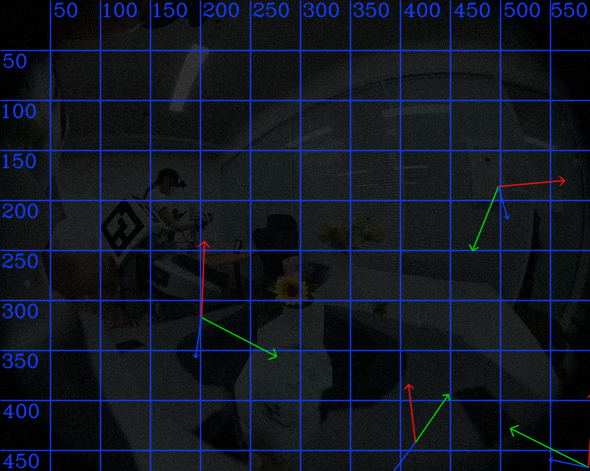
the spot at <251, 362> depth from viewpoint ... 27.3 cm.
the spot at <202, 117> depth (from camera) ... 197.9 cm.
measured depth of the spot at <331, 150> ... 117.5 cm.
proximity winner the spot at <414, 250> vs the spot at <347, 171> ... The spot at <414, 250>.
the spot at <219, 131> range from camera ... 251.2 cm.
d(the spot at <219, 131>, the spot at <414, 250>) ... 392.9 cm.
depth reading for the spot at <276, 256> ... 131.7 cm.
